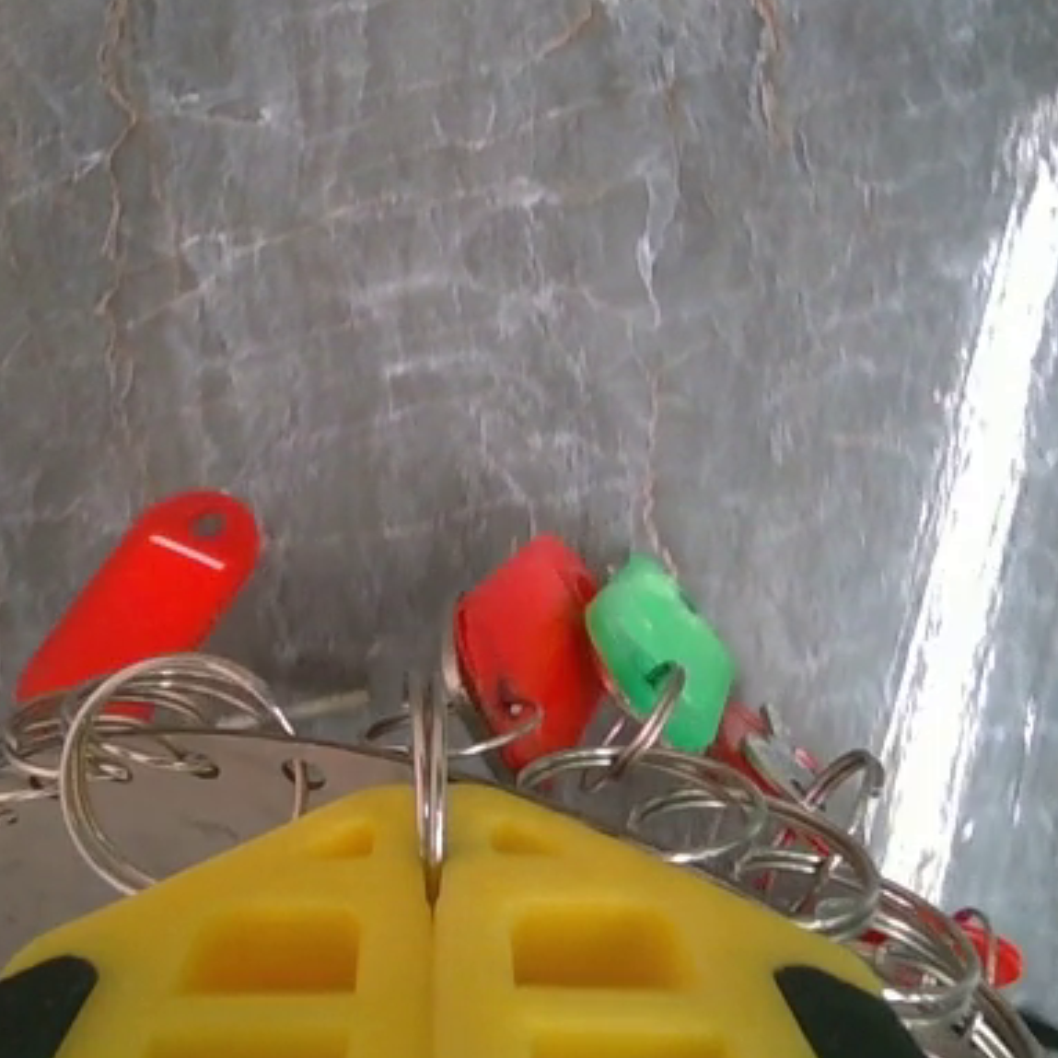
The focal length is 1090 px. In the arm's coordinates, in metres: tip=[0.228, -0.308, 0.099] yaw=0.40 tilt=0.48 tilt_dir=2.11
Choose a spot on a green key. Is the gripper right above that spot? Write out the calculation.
Green key: pixel (647, 631)
Going straight down, the gripper lands at: (475, 663)
Offset right in the image ≈ 0.024 m
Offset up in the image ≈ 0.010 m
Image right, in the arm's axes = (cos(yaw), sin(yaw)) = (cos(0.40), sin(0.40)) = (0.921, 0.389)
Image up, in the arm's axes = (-sin(yaw), cos(yaw)) = (-0.389, 0.921)
Move = offset right × image right + offset up × image up = 0.024 × (0.921, 0.389) + 0.010 × (-0.389, 0.921) = (0.018, 0.019) m
Goal = tip + move = (0.228, -0.308) + (0.018, 0.019) = (0.246, -0.289) m
Distance to move = √(0.018² + 0.019²) = 0.026 m
Lined up (within 0.02 m)? 0.026 ≥ 0.02, so no
